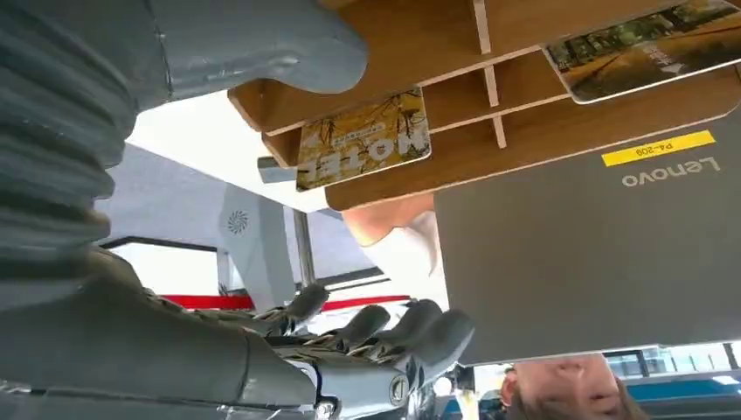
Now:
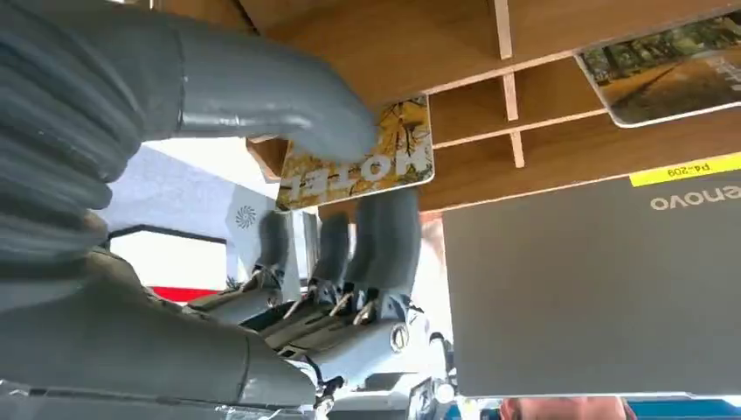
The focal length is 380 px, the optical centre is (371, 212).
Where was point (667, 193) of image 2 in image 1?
[636, 171]
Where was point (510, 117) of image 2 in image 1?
[492, 104]
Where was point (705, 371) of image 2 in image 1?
[673, 323]
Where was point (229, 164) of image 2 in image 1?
[227, 167]
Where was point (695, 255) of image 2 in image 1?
[662, 224]
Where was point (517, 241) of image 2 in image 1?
[505, 222]
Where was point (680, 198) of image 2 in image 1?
[647, 174]
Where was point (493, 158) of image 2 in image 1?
[480, 141]
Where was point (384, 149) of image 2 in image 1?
[387, 133]
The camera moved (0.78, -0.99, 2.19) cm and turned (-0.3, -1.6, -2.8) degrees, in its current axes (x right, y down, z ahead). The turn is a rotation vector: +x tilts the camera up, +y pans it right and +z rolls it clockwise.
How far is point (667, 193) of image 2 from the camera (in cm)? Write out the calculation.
Same point in image 1: (636, 171)
Lens distortion: small
With the camera's turn undone = (636, 171) rotated by (0.3, 1.6, 2.8) degrees = (654, 182)
Parallax in x = 654 - 667 = -13 px
Pixels from centre = 654 - 371 = 283 px
Depth = (focal length × move right - pixels from centre × move ahead) / parallax = (380 × 0.78 - 283 × 2.19) / (-13) = (296.4 - 619.77) / (-13) = -323.37 / (-13) = 24.9 cm
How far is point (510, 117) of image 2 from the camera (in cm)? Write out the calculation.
Same point in image 1: (492, 104)
Lens distortion: small
With the camera's turn undone = (492, 104) rotated by (0.3, 1.6, 2.8) degrees = (509, 107)
Parallax in y = 107 - 117 = -10 px
Pixels from centre = 107 - 212 = -105 px
Depth = (focal length × move down - pixels from centre × move ahead) / parallax = (380 × (-0.99) - (-105) × 2.19) / (-10) = (-376.2 - (-229.95)) / (-10) = -146.25 / (-10) = 14.6 cm
